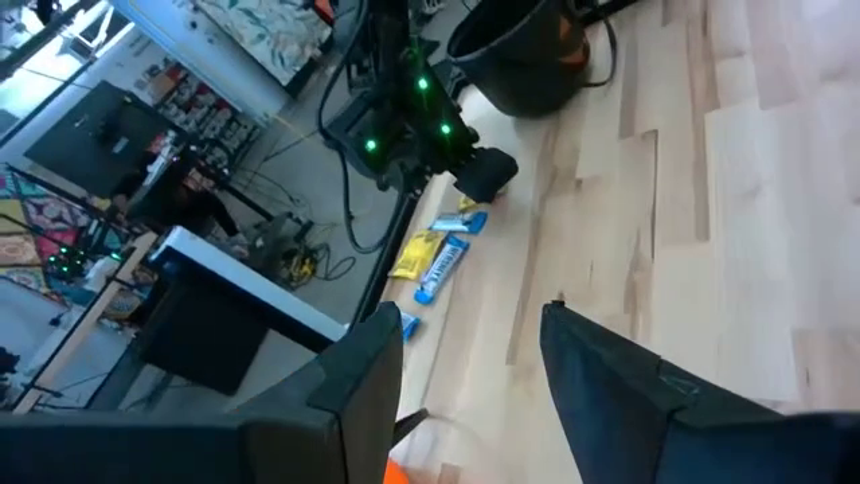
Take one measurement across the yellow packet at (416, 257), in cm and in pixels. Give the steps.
True size ≈ 7.4 cm
Edges: (407, 277), (430, 230)
Apparent size = √((430 − 407)² + (277 − 230)²) = 52 px
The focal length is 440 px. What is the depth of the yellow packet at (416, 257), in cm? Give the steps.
Depth = focal length × true size / apparent size = 440 × 7.4 / 52 = 62.6 cm
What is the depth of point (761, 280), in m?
0.313
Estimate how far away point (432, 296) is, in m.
0.535
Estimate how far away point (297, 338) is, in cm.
187.8
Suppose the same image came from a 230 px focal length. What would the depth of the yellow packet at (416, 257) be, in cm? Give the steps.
Depth = focal length × true size / apparent size = 230 × 7.4 / 52 = 32.7 cm
